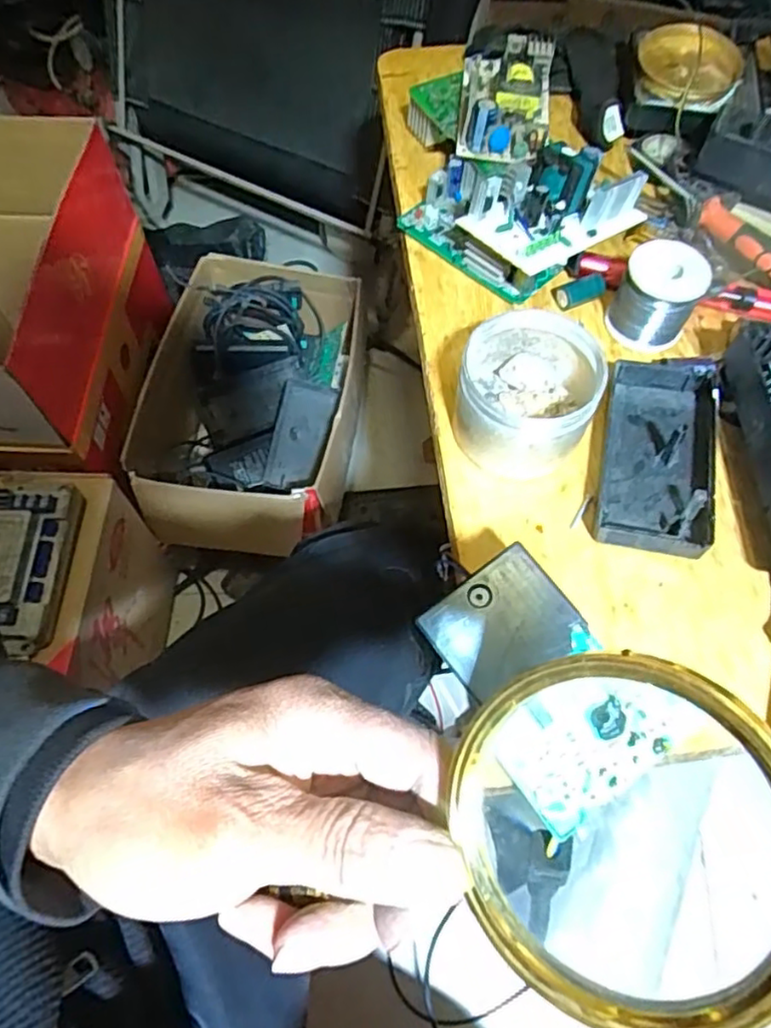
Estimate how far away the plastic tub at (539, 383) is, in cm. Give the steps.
Edge pixels: (529, 309), (529, 479)
True span ~ 10.5 cm
Span in pixels = 479 - 309 = 170 px
Focal length ~ 650 px
Distance = focal length * true span / span in pixels = 650 * 10.5 / 170 = 40.1 cm
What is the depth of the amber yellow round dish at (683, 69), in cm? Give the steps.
Edge pixels: (636, 64), (744, 64)
True span ~ 8.9 cm
Span in pixels = 744 - 636 = 108 px
Distance = focal length * true span / span in pixels = 650 * 8.9 / 108 = 53.6 cm
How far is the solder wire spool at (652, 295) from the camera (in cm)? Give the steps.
Edge pixels: (687, 244), (623, 345)
True span ~ 8.2 cm
Span in pixels = sqrt((687 - 623)**2 + (345 - 244)**2) = 120 px
Distance = focal length * true span / span in pixels = 650 * 8.2 / 120 = 44.4 cm
